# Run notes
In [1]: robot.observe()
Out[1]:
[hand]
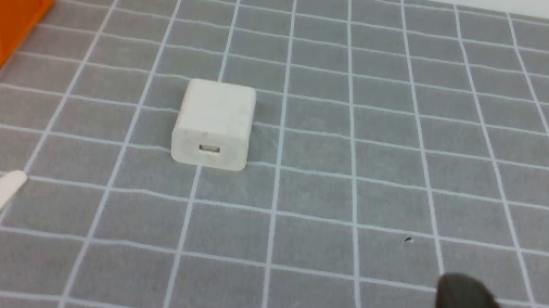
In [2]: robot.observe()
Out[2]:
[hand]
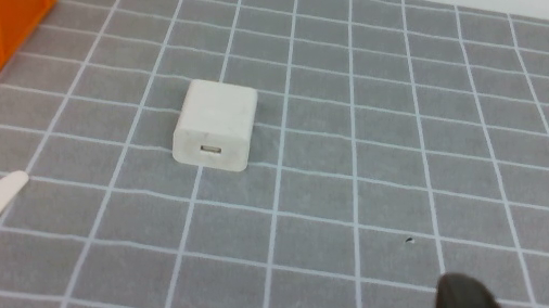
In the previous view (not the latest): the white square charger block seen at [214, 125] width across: 4.5 centimetres
